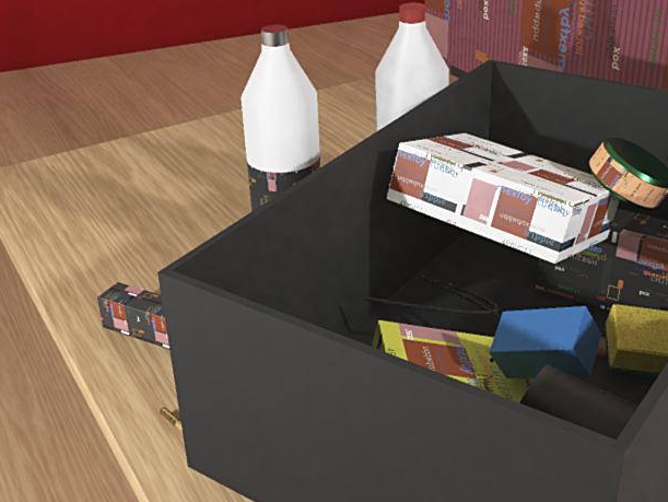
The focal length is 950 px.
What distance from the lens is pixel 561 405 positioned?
75.4cm

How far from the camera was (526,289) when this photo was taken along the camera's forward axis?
1.15m

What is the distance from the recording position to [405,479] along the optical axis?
0.72 metres

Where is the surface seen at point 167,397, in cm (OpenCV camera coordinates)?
(-17.6, 15.5, 99.5)

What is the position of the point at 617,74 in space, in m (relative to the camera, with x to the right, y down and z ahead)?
(0.418, -0.260, 1.417)

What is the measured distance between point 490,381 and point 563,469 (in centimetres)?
23.7

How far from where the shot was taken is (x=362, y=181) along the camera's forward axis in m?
1.01

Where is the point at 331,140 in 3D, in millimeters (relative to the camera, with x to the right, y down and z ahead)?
(-4, -181, 1552)

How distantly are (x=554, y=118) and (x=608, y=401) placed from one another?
517mm

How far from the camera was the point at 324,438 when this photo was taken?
0.76m

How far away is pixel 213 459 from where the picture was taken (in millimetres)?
871

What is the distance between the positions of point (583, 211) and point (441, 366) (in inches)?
8.67

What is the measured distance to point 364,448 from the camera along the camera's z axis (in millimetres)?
735

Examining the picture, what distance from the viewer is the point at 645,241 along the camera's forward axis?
1031 mm

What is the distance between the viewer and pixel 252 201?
115.0cm

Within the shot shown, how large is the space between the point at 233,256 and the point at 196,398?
132 mm
